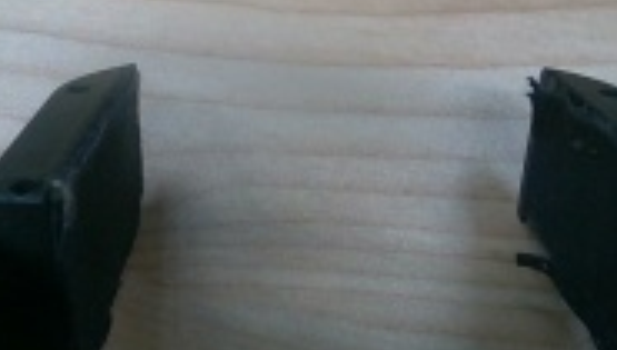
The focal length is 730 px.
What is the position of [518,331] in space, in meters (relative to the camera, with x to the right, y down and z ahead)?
(0.029, 0.021, 0.106)

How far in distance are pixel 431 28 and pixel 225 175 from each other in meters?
0.045

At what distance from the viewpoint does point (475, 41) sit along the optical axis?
0.408 ft

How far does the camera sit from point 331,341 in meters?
0.103

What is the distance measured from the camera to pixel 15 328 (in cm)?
7.0

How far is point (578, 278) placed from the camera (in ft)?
0.281

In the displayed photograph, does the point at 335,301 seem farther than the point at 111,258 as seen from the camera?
Yes

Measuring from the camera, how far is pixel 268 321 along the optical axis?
0.104 m

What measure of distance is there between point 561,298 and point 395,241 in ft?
0.081

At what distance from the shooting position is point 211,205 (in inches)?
4.32

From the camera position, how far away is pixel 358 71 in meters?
0.121

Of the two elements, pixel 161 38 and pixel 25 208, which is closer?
pixel 25 208

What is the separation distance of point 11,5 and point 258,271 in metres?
0.065

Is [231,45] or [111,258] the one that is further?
[231,45]

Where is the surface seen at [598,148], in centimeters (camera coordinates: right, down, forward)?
(3.1, -0.3, 8.0)

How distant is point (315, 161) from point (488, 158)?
27mm

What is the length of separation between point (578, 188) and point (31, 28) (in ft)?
0.296

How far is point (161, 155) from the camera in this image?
11.3 centimetres

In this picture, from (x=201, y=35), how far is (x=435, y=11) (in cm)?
4.1

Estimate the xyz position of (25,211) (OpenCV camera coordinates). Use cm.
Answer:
(-2.6, 0.3, 6.4)

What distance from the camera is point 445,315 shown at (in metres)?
0.106
